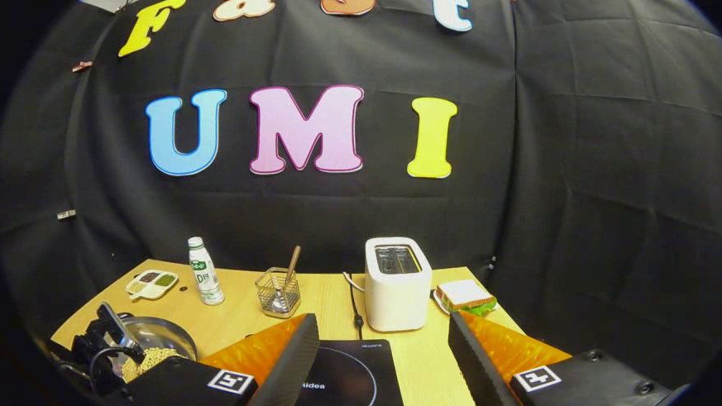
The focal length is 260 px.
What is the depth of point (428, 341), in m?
0.470
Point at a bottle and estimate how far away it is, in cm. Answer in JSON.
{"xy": [205, 272], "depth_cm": 53.0}
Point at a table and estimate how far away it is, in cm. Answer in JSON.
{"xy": [423, 374], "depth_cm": 37.0}
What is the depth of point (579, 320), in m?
0.659
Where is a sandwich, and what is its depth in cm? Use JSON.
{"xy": [466, 295], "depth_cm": 56.6}
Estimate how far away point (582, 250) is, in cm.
70.7
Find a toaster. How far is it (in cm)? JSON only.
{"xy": [396, 284], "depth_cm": 47.0}
